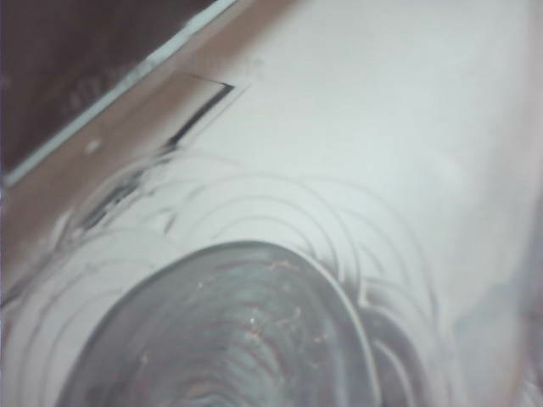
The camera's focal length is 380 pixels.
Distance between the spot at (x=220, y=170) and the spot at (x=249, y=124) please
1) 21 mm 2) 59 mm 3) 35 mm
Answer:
2)
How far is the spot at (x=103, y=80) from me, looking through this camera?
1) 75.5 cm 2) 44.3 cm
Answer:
2)
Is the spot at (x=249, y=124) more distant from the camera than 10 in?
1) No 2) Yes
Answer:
2)
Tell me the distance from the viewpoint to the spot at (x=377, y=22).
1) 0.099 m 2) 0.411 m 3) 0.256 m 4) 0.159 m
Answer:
2)
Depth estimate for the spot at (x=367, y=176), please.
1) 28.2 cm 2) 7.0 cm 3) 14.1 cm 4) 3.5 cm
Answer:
1)
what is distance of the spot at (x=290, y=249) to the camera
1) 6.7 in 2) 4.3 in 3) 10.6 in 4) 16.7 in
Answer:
3)
